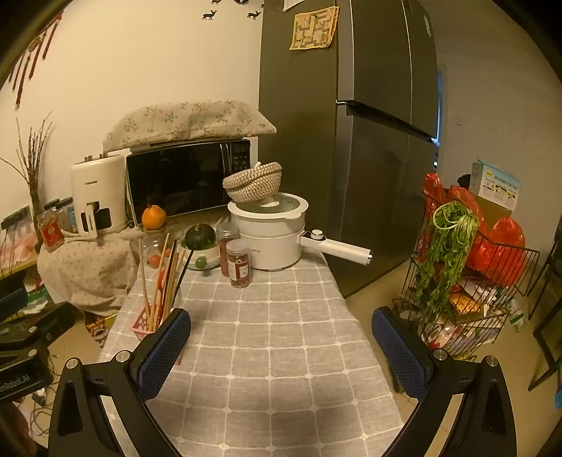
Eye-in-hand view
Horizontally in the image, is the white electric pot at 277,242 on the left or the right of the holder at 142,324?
Right.
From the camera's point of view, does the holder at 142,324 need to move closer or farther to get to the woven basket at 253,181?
Farther.
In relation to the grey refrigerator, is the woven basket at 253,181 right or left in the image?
Left.
